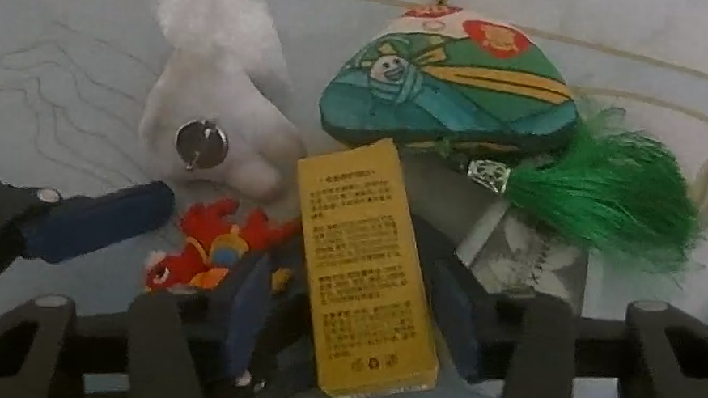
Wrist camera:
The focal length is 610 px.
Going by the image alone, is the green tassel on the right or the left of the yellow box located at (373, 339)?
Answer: Right
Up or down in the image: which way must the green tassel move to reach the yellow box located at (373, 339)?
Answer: Down
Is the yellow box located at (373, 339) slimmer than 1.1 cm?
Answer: No
